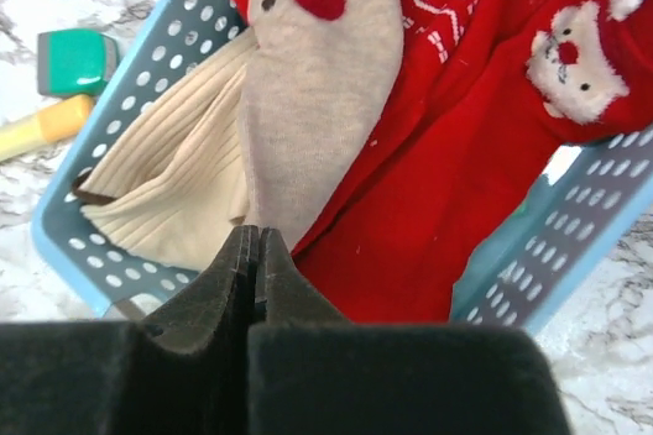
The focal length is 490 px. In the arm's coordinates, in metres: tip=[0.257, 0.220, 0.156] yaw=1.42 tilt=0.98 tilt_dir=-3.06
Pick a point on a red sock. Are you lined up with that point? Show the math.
Red sock: at (388, 263)
Where the gripper would land if it went straight down: (316, 231)
Error right in the picture ~ 0.030 m
Error up in the picture ~ -0.015 m
Picture right, in the arm's axes = (cos(yaw), sin(yaw)) = (cos(1.42), sin(1.42)) = (0.150, 0.989)
Picture up, in the arm's axes = (-sin(yaw), cos(yaw)) = (-0.989, 0.150)
Move = error right * picture right + error up * picture up = 0.030 * (0.150, 0.989) + (-0.015) * (-0.989, 0.150) = (0.019, 0.027) m
Target = tip + move = (0.257, 0.220) + (0.019, 0.027) = (0.276, 0.247) m
Length of the move = sqrt(0.019**2 + 0.027**2) = 0.033 m
Lined up (within 0.02 m)? 0.033 >= 0.02, so no
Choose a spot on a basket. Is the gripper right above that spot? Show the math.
Basket: at (584, 204)
Where the gripper would land if it went straight down: (316, 231)
Error right in the picture ~ 0.110 m
Error up in the picture ~ 0.010 m
Picture right, in the arm's axes = (cos(yaw), sin(yaw)) = (cos(1.42), sin(1.42)) = (0.150, 0.989)
Picture up, in the arm's axes = (-sin(yaw), cos(yaw)) = (-0.989, 0.150)
Move = error right * picture right + error up * picture up = 0.110 * (0.150, 0.989) + 0.010 * (-0.989, 0.150) = (0.007, 0.110) m
Target = tip + move = (0.257, 0.220) + (0.007, 0.110) = (0.264, 0.330) m
Length of the move = sqrt(0.007**2 + 0.110**2) = 0.110 m
Lined up (within 0.02 m)? 0.110 >= 0.02, so no
